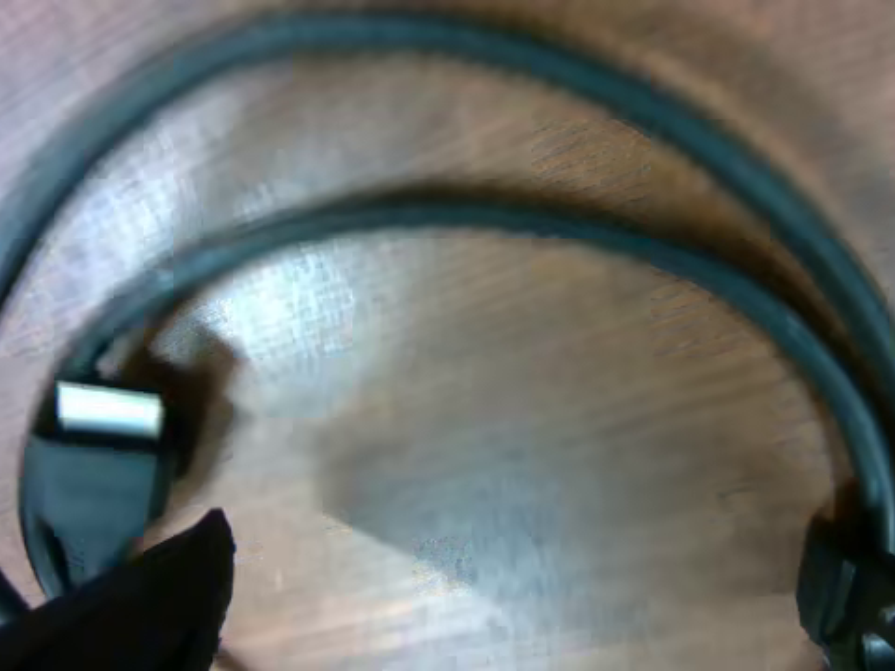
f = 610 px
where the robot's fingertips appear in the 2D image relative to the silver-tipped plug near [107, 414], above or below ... below
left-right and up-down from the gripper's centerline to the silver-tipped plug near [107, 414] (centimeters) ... 6.9 to the left and 1.8 up
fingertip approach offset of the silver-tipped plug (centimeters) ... 1.3
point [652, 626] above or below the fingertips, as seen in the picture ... below
